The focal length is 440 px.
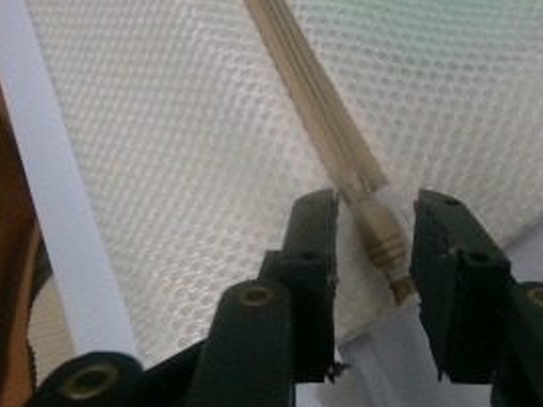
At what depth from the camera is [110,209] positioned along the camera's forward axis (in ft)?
0.506

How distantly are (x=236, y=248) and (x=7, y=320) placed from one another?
158 mm

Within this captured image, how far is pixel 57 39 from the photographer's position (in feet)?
0.610

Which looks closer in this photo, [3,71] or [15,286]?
[3,71]

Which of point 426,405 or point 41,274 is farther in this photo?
point 41,274

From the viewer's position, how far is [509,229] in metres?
0.112

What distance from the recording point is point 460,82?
137mm

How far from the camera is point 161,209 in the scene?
14.1cm

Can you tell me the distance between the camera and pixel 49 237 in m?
0.161

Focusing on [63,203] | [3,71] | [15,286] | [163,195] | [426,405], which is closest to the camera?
[426,405]

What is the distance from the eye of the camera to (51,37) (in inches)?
7.37

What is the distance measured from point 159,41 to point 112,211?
0.218 feet

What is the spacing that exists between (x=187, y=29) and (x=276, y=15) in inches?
1.33

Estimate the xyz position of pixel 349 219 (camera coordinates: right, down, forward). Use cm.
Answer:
(2.0, 0.4, 11.1)

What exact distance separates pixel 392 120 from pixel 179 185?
0.231 ft

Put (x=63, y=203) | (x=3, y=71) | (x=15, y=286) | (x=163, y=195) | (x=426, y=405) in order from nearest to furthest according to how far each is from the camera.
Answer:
(x=426, y=405) < (x=163, y=195) < (x=63, y=203) < (x=3, y=71) < (x=15, y=286)

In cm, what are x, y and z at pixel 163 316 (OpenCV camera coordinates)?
(-2.9, 3.1, 12.6)

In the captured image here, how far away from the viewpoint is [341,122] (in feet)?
0.458

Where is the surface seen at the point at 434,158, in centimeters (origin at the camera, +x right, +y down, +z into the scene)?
(4.9, -1.3, 12.6)

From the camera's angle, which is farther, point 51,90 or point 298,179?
point 51,90

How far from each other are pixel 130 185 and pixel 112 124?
3.0 cm

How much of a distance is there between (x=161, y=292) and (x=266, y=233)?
35 millimetres

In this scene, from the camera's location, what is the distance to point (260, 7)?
165mm
